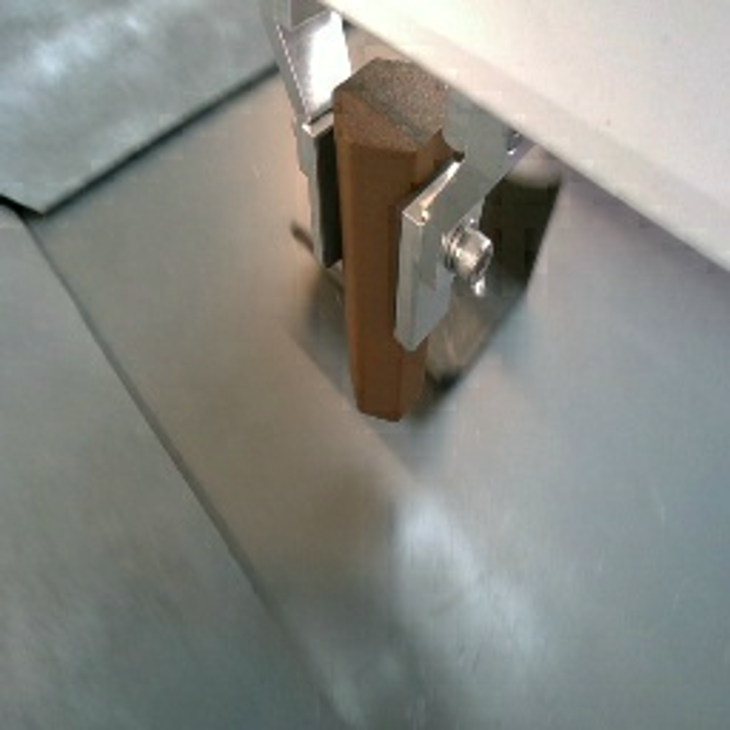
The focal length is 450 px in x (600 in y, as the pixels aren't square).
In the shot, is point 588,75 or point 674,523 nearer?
point 588,75

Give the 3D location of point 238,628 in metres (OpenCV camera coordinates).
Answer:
(-0.052, 0.086, 0.192)

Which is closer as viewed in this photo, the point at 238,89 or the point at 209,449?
the point at 209,449

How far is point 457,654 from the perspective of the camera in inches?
8.26

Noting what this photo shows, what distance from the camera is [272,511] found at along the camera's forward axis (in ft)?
0.790

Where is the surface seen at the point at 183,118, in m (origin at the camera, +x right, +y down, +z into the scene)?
(-0.150, -0.160, 0.383)

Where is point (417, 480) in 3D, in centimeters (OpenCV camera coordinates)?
(3.4, 4.8, 24.7)

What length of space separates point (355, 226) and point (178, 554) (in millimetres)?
144

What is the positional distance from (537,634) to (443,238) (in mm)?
169

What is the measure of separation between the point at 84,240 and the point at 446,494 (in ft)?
0.966

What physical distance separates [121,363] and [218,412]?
2.86 inches

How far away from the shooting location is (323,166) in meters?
0.136

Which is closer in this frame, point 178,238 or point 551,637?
point 551,637

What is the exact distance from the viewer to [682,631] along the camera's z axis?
212mm

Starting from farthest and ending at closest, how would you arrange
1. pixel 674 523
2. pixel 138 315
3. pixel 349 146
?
pixel 138 315, pixel 674 523, pixel 349 146

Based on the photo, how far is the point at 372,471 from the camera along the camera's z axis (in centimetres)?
25.0

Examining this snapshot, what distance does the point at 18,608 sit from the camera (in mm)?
153

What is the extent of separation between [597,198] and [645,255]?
5.1 centimetres

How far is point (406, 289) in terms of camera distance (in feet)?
0.433

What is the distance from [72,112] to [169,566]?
297mm

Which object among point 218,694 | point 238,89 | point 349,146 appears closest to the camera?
point 349,146

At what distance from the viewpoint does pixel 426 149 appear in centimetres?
11.8

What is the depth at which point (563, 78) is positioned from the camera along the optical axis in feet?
0.224
